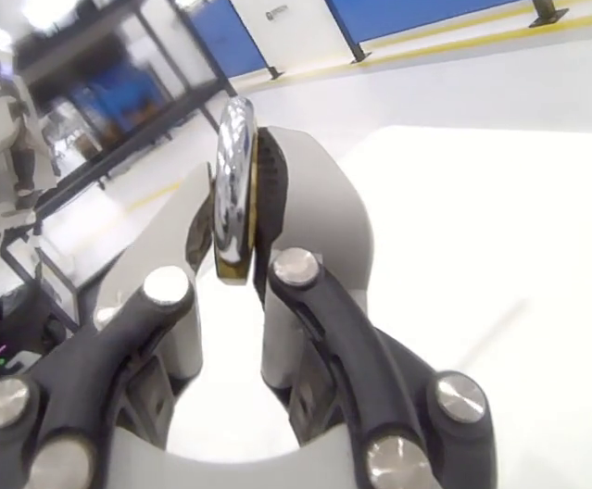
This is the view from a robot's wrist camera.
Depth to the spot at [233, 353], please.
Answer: 0.51 m
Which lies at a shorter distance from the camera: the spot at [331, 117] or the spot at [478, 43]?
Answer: the spot at [478, 43]
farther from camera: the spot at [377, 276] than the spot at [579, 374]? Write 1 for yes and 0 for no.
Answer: 1
